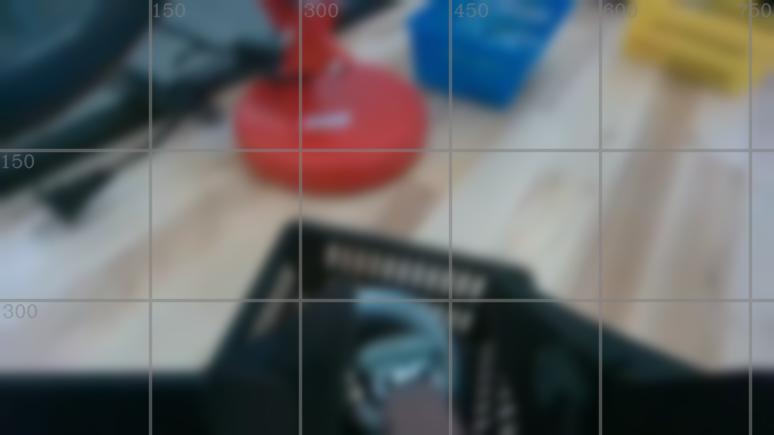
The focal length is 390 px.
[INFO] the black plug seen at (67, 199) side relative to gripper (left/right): Left.
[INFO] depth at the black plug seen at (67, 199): 22.9 centimetres.
